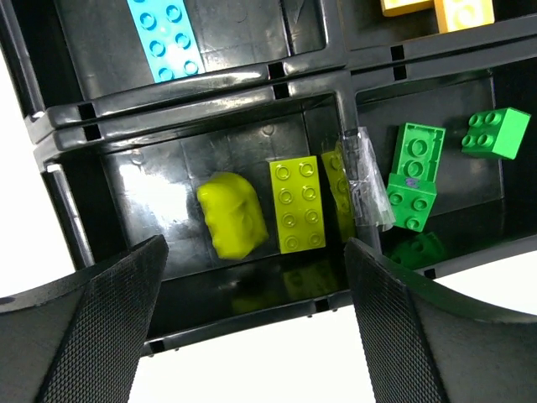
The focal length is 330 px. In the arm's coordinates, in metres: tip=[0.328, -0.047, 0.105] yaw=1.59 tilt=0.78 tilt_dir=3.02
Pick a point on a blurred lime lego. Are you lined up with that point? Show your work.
Blurred lime lego: pixel (231, 214)
Where the gripper would land if it went straight down: (245, 222)
Error right in the image ~ -0.009 m
Error up in the image ~ 0.006 m
Image right, in the arm's axes = (cos(yaw), sin(yaw)) = (cos(1.59), sin(1.59)) = (-0.019, 1.000)
Image up, in the arm's axes = (-sin(yaw), cos(yaw)) = (-1.000, -0.019)
Move = error right * image right + error up * image up = -0.009 * (-0.019, 1.000) + 0.006 * (-1.000, -0.019) = (-0.006, -0.009) m
New position = tip + move = (0.328, -0.047) + (-0.006, -0.009) = (0.322, -0.056) m
Length of the move = sqrt((-0.006)**2 + (-0.009)**2) = 0.011 m
Lined up (within 0.02 m)? 0.011 < 0.02, so yes
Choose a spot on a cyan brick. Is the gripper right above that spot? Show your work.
Cyan brick: pixel (165, 38)
Where the gripper would land if it went straight down: (245, 222)
Error right in the image ~ -0.049 m
Error up in the image ~ 0.114 m
Image right, in the arm's axes = (cos(yaw), sin(yaw)) = (cos(1.59), sin(1.59)) = (-0.019, 1.000)
Image up, in the arm's axes = (-sin(yaw), cos(yaw)) = (-1.000, -0.019)
Move = error right * image right + error up * image up = -0.049 * (-0.019, 1.000) + 0.114 * (-1.000, -0.019) = (-0.113, -0.051) m
New position = tip + move = (0.328, -0.047) + (-0.113, -0.051) = (0.215, -0.098) m
Length of the move = sqrt((-0.113)**2 + (-0.051)**2) = 0.124 m
Lined up (within 0.02 m)? 0.124 >= 0.02, so no
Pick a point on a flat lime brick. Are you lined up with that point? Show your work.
Flat lime brick: pixel (296, 204)
Where the gripper would land if it went straight down: (245, 222)
Error right in the image ~ 0.035 m
Error up in the image ~ 0.010 m
Image right, in the arm's axes = (cos(yaw), sin(yaw)) = (cos(1.59), sin(1.59)) = (-0.019, 1.000)
Image up, in the arm's axes = (-sin(yaw), cos(yaw)) = (-1.000, -0.019)
Move = error right * image right + error up * image up = 0.035 * (-0.019, 1.000) + 0.010 * (-1.000, -0.019) = (-0.011, 0.035) m
New position = tip + move = (0.328, -0.047) + (-0.011, 0.035) = (0.317, -0.012) m
Length of the move = sqrt((-0.011)**2 + 0.035**2) = 0.037 m
Lined up (within 0.02 m)? 0.037 >= 0.02, so no
